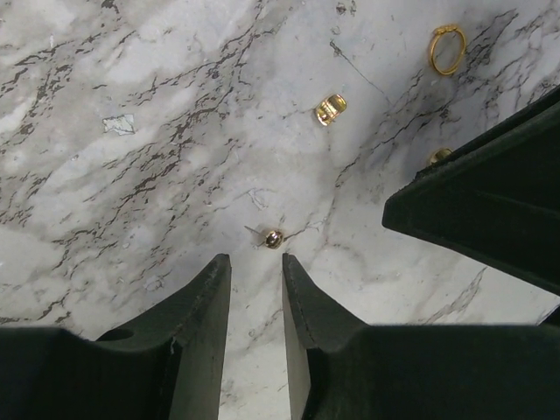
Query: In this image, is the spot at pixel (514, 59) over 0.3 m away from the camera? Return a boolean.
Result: false
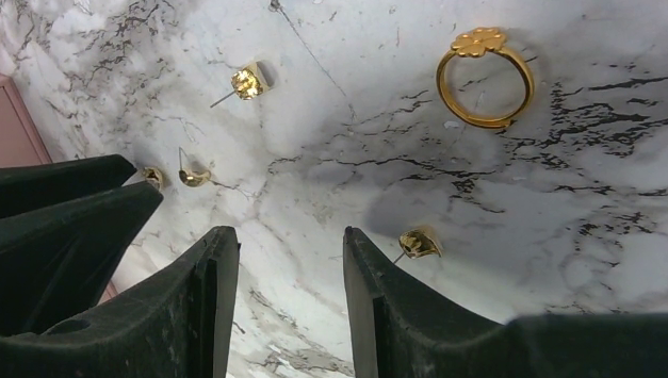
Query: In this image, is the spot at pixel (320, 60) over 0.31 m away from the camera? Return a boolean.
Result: false
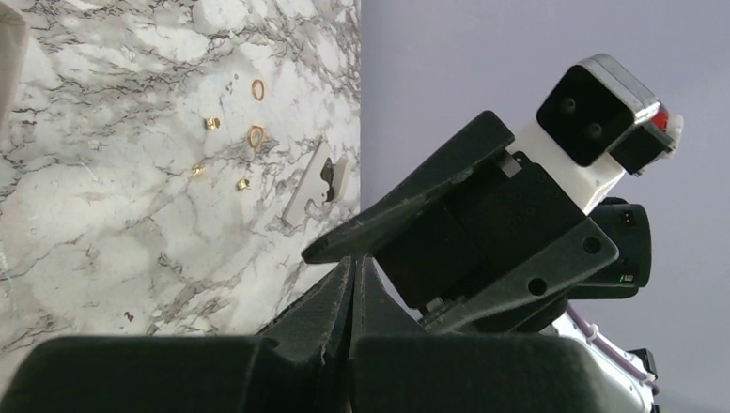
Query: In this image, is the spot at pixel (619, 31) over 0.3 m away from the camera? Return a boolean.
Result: true
